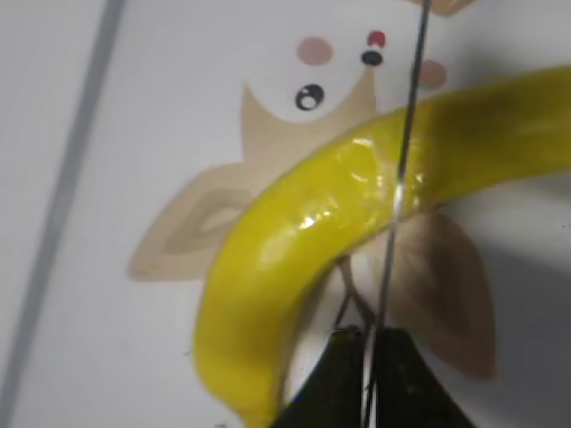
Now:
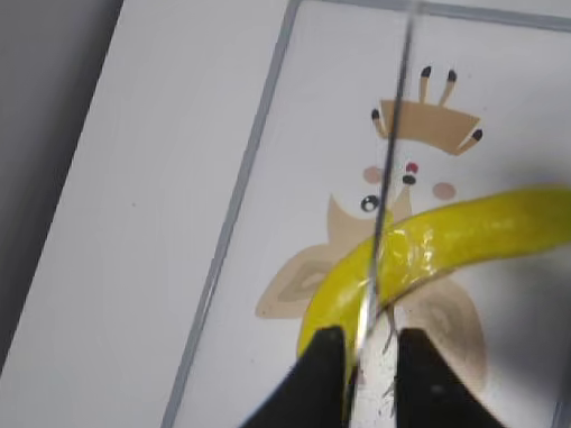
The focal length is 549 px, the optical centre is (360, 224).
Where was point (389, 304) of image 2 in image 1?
[345, 257]
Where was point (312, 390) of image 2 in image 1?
on the gripper
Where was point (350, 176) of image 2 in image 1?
[275, 53]
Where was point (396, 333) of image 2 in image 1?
[353, 298]
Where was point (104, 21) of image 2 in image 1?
out of view
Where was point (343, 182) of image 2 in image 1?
[264, 62]
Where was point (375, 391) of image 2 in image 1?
hidden
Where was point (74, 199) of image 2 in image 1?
out of view
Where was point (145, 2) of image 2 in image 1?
out of view
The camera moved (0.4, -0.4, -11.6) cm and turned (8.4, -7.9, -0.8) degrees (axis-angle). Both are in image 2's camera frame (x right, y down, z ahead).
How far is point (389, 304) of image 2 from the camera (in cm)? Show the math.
Match in image 1: (345, 257)
Lens distortion: small
Without the rotation = (345, 257) rotated by (-8.4, 7.9, 0.8) degrees = (420, 340)
Disparity in y = 340 − 304 = 36 px
Pixels from centre = 340 − 224 = 116 px
Depth = (focal length × move down − pixels from centre × move ahead) / disparity = (549 × (-0.4) − 116 × (-11.6)) / 36 = (-219.6 − (-1345.6)) / 36 = 1126 / 36 = 31.3 cm
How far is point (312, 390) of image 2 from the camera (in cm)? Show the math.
Match in image 1: it moves with the camera, so can't triangulate
Depth ≈ 9.0 cm
